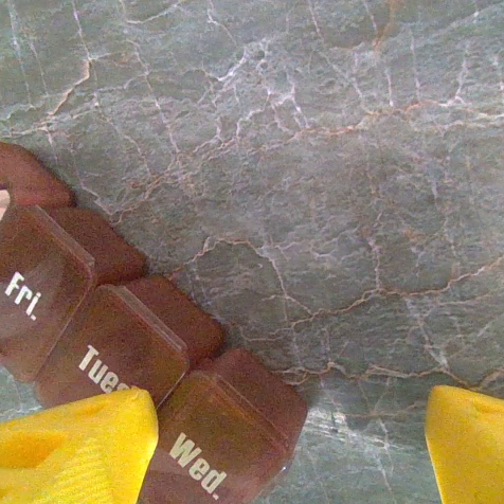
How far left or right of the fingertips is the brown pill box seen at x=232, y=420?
That's 0.012 metres left.
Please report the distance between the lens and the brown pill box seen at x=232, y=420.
It's about 0.088 metres away.
